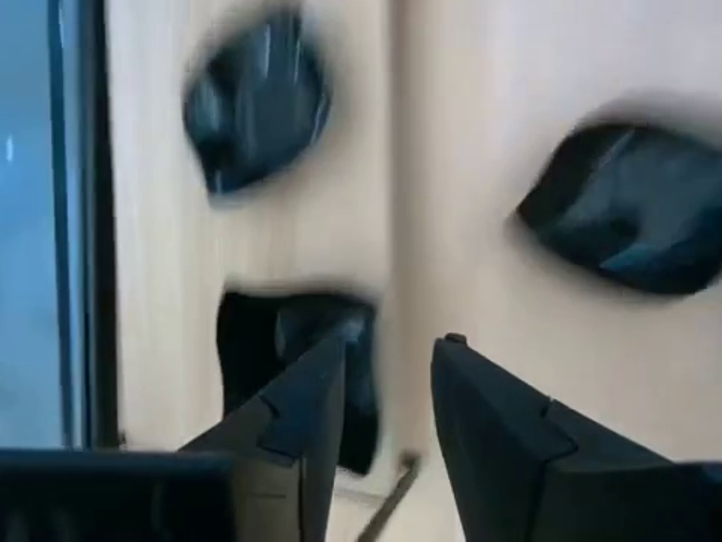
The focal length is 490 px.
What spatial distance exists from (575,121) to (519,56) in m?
0.046

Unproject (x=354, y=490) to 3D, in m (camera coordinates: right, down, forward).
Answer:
(-0.004, 0.118, 0.261)

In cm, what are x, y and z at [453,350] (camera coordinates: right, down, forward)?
(1.8, 1.6, 9.9)

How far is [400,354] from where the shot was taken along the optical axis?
0.292 metres

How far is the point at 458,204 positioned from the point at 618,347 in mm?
112

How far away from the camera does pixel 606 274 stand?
0.227 meters

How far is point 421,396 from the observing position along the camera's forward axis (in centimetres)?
28.7

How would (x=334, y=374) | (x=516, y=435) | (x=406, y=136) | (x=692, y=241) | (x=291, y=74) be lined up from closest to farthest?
(x=516, y=435)
(x=334, y=374)
(x=692, y=241)
(x=291, y=74)
(x=406, y=136)

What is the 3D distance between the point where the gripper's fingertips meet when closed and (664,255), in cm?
16.9

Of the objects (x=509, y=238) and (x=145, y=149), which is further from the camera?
(x=145, y=149)

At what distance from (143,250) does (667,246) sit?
0.972 ft

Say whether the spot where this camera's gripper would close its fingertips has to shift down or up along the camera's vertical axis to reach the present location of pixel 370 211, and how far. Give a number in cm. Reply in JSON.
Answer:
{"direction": "up", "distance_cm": 5.1}

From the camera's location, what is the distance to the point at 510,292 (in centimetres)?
27.1

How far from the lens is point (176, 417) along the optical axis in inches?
12.78

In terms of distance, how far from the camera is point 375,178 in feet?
0.850

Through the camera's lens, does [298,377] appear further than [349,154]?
No

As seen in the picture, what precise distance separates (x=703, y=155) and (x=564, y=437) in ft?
0.679

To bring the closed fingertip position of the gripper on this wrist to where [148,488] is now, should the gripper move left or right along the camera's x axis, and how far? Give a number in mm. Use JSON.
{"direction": "left", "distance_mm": 20}

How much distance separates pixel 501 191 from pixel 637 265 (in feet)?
0.261

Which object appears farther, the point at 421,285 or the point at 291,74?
the point at 421,285

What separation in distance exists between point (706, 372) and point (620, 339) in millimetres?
39

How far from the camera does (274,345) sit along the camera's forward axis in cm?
24.7

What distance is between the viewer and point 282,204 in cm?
27.7

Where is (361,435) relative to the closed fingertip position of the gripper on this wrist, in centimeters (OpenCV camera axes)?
(-0.5, 6.3, 13.4)

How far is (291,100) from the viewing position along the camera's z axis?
255mm

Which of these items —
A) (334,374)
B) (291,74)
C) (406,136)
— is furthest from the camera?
(406,136)

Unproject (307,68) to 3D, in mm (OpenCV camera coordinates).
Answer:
(-28, -105, 253)
